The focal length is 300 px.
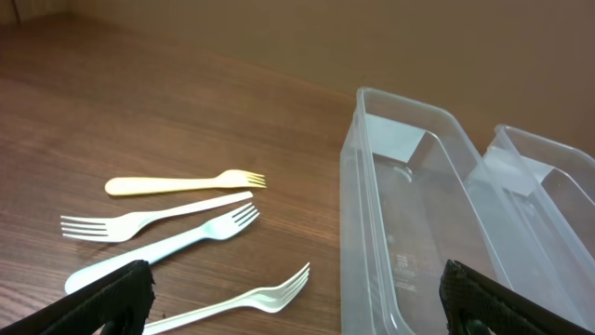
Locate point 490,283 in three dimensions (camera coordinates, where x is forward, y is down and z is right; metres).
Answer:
(0.075, 0.029, 0.048)

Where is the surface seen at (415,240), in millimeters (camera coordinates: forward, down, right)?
(340, 81, 133)

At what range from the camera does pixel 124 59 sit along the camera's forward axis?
0.500 metres

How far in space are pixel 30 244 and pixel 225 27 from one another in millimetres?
478

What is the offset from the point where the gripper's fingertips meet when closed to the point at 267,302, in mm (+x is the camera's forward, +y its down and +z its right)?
(147, 74, -24)

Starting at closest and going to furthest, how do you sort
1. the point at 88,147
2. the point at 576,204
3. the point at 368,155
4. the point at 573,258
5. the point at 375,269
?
the point at 375,269
the point at 368,155
the point at 88,147
the point at 573,258
the point at 576,204

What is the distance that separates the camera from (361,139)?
298 millimetres

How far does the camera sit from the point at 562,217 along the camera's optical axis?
39.0cm

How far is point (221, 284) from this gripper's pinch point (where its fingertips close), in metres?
0.177

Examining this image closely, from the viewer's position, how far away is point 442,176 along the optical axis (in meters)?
0.391

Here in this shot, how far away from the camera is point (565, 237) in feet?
1.236

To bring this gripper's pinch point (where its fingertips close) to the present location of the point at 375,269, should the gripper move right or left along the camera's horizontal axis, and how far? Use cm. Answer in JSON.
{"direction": "right", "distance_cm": 4.8}

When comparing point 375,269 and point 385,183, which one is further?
point 385,183

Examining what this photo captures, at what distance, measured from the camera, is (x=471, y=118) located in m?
0.598

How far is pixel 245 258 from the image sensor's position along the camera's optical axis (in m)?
0.272

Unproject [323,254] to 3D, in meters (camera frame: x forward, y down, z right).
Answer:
(0.297, 0.084, 0.025)

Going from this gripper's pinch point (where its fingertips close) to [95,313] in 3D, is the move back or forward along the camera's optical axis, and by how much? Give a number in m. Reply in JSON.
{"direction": "back", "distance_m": 0.026}

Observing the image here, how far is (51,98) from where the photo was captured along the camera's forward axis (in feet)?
1.241

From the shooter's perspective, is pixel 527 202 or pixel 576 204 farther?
pixel 527 202

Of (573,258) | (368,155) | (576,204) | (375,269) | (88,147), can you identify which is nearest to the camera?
(375,269)

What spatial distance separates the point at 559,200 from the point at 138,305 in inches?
20.85

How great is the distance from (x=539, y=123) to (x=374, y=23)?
37.9 centimetres

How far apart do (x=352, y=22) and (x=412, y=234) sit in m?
0.383

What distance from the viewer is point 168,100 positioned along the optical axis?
1.427ft

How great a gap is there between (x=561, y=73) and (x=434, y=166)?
1.105 ft

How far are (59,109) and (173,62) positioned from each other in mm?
214
